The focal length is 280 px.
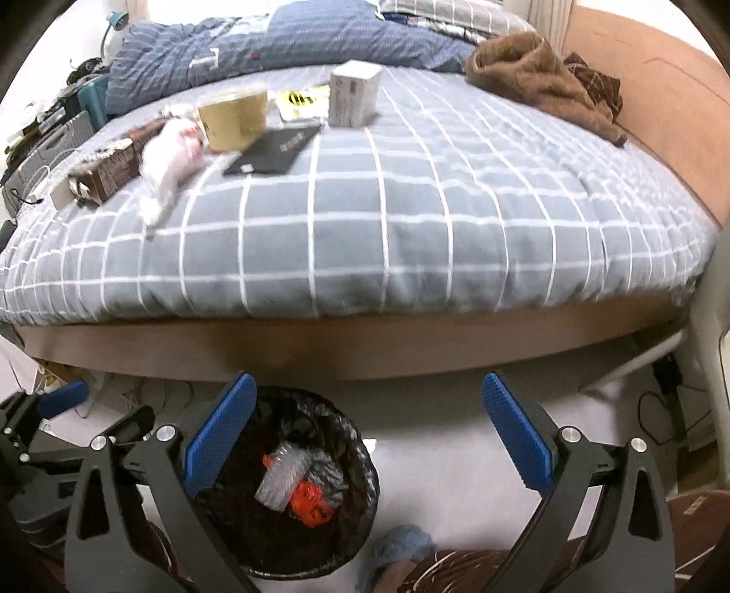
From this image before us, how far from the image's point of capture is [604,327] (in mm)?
365

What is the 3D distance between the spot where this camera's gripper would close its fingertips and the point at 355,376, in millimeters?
247

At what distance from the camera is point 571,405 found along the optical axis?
586 mm

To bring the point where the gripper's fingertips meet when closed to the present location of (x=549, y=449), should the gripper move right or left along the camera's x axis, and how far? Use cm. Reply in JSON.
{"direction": "right", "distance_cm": 4.8}

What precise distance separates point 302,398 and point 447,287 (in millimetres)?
255

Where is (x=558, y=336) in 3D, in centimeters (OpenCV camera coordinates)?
(27.7, 5.9, 35.0)

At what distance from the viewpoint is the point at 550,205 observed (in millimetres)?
206

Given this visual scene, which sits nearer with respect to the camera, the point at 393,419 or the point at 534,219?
the point at 534,219

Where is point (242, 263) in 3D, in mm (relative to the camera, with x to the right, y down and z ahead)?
(-88, -23, 176)

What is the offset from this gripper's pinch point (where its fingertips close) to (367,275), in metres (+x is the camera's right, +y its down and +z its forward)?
(-0.004, -0.051, 0.058)

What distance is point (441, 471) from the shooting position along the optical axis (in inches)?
20.06

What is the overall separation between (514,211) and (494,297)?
0.239 ft

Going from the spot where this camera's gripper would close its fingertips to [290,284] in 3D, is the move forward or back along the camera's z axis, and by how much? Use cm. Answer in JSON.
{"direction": "forward", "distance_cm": 5.3}

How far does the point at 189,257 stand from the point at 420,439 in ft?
1.855

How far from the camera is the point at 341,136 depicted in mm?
239

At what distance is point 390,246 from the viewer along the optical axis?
0.187 meters

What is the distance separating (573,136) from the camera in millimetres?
360

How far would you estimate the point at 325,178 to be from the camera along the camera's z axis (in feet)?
0.622

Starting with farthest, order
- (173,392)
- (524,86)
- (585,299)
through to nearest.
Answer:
1. (173,392)
2. (524,86)
3. (585,299)

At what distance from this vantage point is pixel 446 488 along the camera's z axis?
0.487m

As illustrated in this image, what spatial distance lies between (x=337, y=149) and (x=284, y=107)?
0.166 m

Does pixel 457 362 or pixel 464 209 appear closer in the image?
pixel 464 209

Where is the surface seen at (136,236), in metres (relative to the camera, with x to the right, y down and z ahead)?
(-0.197, -0.051, 0.169)

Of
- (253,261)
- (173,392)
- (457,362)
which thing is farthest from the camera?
(173,392)

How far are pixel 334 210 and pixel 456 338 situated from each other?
0.197 m

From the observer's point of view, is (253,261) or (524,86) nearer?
(253,261)

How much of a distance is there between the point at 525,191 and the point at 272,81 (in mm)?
689
